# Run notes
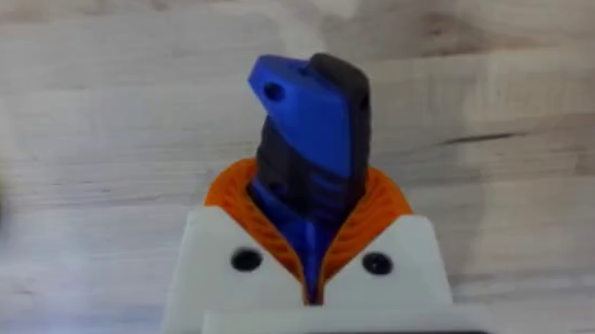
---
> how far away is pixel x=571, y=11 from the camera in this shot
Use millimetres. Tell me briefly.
Depth: 248 millimetres.
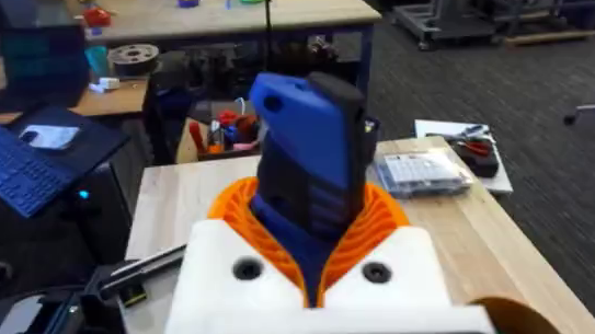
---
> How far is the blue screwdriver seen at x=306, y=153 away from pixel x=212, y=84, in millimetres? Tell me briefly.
Looks like 2736 millimetres.
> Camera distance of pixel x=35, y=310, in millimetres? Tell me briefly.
Depth: 445 millimetres.
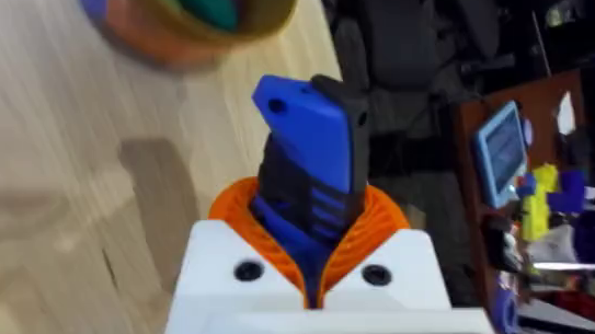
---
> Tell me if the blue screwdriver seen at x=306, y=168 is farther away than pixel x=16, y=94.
No
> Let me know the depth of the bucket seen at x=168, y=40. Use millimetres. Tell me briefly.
Close to 272 millimetres.
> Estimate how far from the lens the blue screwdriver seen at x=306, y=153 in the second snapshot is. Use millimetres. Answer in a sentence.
I'd estimate 160 millimetres.
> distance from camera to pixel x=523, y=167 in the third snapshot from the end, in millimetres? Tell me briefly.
Roughly 284 millimetres from the viewpoint.
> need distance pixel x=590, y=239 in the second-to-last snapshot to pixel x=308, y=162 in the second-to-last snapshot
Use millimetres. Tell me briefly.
approx 2243 millimetres
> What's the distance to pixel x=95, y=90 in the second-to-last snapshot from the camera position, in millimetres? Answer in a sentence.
It's roughly 1494 millimetres from the lens.
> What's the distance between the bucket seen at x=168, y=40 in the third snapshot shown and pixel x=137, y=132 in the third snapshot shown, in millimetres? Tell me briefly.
~75 millimetres
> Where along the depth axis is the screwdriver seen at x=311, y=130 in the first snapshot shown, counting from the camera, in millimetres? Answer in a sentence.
I'd say 164 millimetres.
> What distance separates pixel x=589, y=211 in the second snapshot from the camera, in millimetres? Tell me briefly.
Close to 2043 millimetres.
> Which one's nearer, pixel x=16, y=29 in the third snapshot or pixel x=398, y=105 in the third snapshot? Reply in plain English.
Pixel x=16, y=29 in the third snapshot, by the look of it.
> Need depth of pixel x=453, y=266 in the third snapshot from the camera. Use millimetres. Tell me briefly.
2267 millimetres from the camera.
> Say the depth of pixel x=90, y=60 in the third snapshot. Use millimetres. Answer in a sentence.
It's 282 millimetres away.
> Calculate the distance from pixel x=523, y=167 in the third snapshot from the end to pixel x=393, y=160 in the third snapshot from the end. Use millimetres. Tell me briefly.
Estimated: 92 millimetres.
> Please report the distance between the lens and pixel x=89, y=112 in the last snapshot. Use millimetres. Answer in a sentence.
The depth is 279 millimetres.
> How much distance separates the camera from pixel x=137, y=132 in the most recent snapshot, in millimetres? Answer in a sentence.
I'd say 302 millimetres.
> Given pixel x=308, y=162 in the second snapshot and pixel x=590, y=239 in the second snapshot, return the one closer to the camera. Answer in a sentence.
Pixel x=308, y=162 in the second snapshot is the nearer one.
